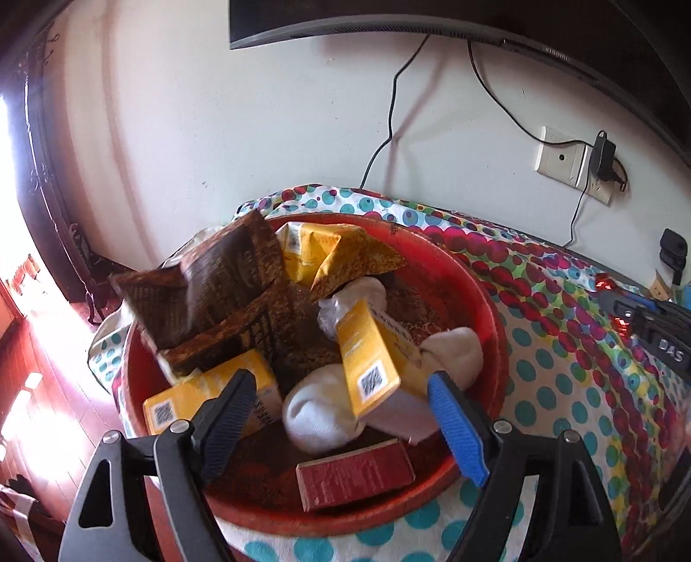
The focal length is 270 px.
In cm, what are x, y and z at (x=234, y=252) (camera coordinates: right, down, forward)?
(-6.3, -2.7, 14.7)

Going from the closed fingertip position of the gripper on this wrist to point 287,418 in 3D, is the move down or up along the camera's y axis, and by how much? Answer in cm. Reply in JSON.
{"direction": "down", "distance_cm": 3.1}

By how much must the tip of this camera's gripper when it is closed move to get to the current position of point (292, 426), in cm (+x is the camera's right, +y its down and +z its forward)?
(-2.7, 3.6, 0.2)

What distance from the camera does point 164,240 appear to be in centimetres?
84.1

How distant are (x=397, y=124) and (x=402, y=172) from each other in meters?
0.088

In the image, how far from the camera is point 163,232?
81.4cm

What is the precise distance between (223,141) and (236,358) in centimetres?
56.5

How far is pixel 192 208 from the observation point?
2.200 feet

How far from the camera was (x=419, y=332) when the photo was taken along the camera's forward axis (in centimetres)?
23.2

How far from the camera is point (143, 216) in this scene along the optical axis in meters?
0.801

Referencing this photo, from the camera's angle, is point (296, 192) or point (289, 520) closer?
point (289, 520)

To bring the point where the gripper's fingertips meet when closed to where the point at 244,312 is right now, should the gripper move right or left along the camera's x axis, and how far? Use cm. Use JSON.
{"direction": "left", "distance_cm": 5.8}

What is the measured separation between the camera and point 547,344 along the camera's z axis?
0.214 m

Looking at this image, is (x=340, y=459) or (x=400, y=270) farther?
(x=400, y=270)

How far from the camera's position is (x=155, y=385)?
17.6 cm

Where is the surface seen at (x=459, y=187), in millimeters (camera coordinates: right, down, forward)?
(205, -192, 398)

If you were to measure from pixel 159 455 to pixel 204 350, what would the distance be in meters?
0.093

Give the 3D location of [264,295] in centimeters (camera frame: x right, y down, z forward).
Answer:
(-5.0, -0.2, 16.7)

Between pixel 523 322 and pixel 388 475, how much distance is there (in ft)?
0.724

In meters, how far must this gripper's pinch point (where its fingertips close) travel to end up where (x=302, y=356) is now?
0.090

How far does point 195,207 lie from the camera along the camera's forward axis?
0.665m

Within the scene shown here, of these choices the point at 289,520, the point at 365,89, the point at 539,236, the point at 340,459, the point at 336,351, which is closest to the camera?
the point at 289,520

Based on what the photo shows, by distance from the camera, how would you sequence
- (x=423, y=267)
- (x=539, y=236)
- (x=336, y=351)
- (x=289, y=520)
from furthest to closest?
(x=539, y=236), (x=423, y=267), (x=336, y=351), (x=289, y=520)

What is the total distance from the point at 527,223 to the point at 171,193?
0.938 meters

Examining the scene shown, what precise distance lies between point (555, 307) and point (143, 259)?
1.479m

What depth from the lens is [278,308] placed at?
188 mm

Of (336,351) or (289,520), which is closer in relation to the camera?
(289,520)
